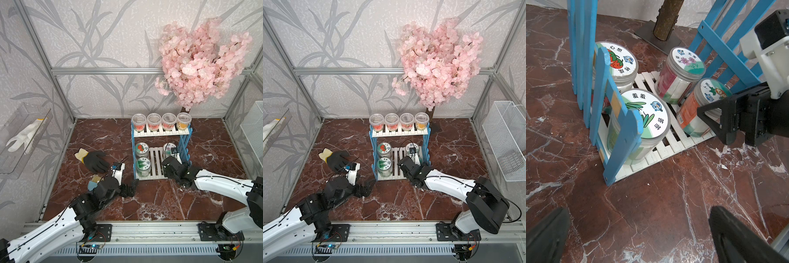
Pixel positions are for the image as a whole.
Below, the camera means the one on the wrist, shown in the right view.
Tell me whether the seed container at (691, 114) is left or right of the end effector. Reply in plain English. Aligning the TCP with the seed container at (691, 114) requires a shift to the right.
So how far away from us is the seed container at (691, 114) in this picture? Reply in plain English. The seed container at (691, 114) appears at a camera distance of 289 mm.
